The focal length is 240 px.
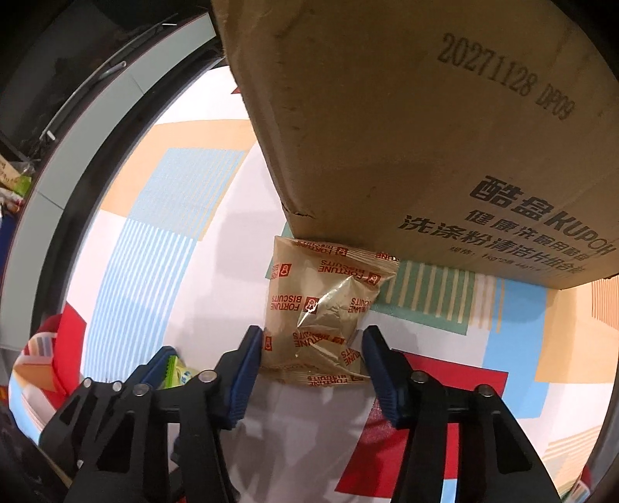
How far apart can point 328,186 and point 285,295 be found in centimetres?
5.4

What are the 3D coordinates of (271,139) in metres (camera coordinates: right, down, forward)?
(-0.012, -0.036, 0.061)

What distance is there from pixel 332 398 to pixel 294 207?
10.6cm

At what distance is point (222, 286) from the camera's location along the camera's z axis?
147 mm

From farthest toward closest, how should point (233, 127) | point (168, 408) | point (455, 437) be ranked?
point (233, 127) > point (455, 437) > point (168, 408)

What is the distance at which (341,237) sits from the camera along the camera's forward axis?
12.1 centimetres

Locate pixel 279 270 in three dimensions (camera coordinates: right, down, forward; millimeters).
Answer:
(-16, 2, 115)

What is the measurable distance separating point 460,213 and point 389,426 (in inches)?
4.84

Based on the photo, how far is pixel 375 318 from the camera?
134 mm

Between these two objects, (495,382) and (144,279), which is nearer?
(495,382)

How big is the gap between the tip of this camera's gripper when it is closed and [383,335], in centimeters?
4.0

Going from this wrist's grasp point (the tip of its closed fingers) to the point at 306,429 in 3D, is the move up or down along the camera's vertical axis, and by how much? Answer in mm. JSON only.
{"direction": "down", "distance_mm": 61}

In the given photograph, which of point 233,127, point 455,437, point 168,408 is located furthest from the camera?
point 233,127

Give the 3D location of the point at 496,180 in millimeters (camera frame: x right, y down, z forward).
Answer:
(53, -25, 50)

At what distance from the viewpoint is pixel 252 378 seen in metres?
0.095

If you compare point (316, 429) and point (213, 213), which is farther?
point (213, 213)

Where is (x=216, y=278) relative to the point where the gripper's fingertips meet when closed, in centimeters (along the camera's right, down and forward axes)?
(-6.5, -2.9, 2.0)

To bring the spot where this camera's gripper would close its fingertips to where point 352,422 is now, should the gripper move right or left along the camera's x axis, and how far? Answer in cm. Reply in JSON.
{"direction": "right", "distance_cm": 2.2}

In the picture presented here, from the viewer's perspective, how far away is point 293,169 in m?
0.073

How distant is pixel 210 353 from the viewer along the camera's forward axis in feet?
0.443

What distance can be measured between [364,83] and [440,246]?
91 millimetres

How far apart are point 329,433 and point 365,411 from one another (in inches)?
1.01

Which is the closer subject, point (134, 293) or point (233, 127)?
point (134, 293)

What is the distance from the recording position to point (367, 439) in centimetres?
11.3

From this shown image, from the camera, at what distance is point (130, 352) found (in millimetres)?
138

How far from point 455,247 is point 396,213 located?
0.139 ft

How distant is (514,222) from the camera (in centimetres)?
6.5
